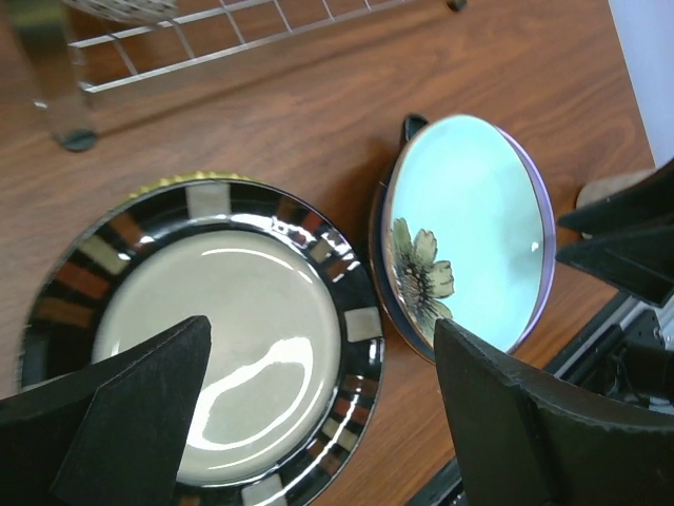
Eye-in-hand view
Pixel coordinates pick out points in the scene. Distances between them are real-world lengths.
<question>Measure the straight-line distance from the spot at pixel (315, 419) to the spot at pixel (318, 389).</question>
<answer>Roughly 2.0 centimetres in a straight line.</answer>
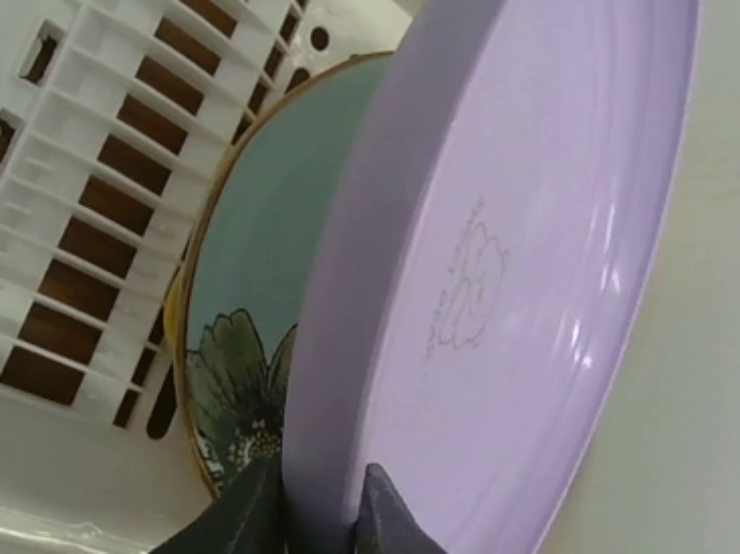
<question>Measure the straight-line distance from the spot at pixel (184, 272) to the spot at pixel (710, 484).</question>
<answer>Roughly 21.0 centimetres in a straight line.</answer>
